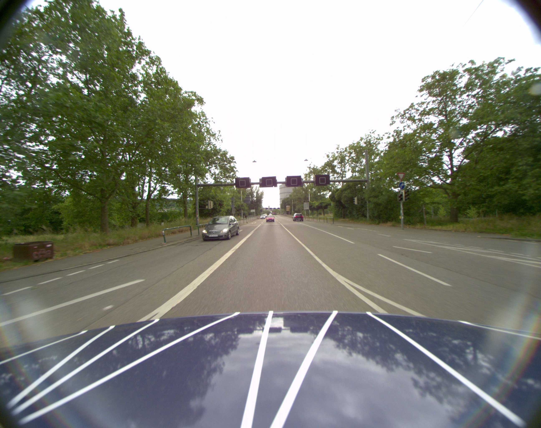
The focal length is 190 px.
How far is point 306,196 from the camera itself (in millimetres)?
70907

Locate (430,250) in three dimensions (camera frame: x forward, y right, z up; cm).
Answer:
(821, 688, -148)

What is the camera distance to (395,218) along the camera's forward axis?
1878cm

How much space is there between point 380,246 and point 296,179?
15139 mm

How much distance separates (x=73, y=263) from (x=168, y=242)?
494cm

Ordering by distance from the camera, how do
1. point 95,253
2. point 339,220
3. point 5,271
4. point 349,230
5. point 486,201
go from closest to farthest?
point 5,271 < point 95,253 < point 349,230 < point 486,201 < point 339,220

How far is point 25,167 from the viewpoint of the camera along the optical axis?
24.4 feet

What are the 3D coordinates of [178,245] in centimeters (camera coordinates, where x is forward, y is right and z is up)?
(1176, -579, -182)

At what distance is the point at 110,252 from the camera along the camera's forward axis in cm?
973

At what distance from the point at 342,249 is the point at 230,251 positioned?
17.0 feet

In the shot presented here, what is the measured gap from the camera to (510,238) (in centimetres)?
1036

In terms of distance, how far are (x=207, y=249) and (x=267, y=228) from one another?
1287cm

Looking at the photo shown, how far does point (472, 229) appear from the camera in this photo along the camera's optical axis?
12.6 metres

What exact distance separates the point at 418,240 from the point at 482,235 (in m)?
4.77

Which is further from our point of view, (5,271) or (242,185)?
(242,185)

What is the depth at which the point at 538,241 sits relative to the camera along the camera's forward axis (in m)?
9.23

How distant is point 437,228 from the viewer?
48.9 ft

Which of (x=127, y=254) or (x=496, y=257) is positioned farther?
(x=127, y=254)

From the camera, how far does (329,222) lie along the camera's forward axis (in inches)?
1234

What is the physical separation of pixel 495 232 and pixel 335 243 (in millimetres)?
10338

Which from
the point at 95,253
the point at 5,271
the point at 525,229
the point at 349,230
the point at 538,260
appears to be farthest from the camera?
the point at 349,230

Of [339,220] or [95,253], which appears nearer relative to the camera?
[95,253]

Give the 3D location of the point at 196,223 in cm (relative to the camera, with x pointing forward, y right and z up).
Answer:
(2470, -980, -89)
